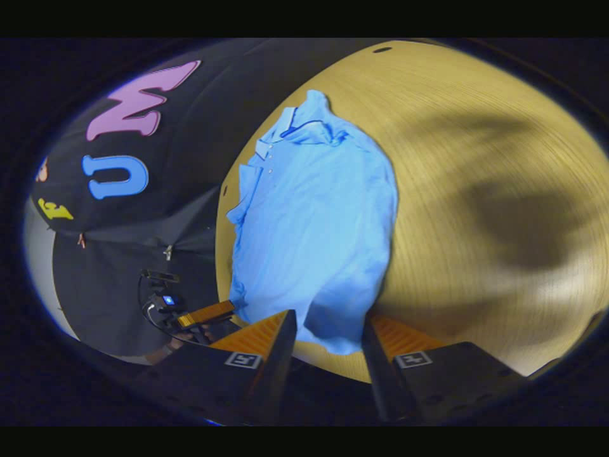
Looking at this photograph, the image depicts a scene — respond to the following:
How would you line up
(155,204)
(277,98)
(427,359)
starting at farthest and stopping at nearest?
1. (155,204)
2. (277,98)
3. (427,359)

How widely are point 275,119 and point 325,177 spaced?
1.299 feet

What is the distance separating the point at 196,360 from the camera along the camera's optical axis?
0.065 m

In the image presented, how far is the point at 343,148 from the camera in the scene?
202 millimetres

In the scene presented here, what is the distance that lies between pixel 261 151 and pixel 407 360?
1.581ft

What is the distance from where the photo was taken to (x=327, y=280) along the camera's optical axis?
19.2 centimetres

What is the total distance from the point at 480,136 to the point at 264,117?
687 millimetres

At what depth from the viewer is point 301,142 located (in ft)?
0.904

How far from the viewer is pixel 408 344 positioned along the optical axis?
3.24 inches

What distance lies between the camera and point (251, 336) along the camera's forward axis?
10.5 cm

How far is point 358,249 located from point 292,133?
0.208 metres

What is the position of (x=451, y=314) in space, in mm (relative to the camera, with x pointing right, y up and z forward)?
(94, -64, 95)

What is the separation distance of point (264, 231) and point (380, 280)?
0.241m

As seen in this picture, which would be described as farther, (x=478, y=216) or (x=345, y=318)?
(x=345, y=318)

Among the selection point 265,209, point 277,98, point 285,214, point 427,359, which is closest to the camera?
point 427,359

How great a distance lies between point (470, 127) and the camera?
0.092 m

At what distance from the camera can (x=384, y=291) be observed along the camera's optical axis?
0.144 metres

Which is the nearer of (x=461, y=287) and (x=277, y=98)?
(x=461, y=287)

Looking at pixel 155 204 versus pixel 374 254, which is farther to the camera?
pixel 155 204

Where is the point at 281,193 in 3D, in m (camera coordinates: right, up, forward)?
(-0.035, 0.061, 0.306)

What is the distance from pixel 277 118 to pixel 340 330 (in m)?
0.558

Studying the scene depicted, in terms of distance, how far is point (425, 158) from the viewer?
127 millimetres

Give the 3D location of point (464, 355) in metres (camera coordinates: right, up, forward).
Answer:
(0.070, -0.065, 0.052)
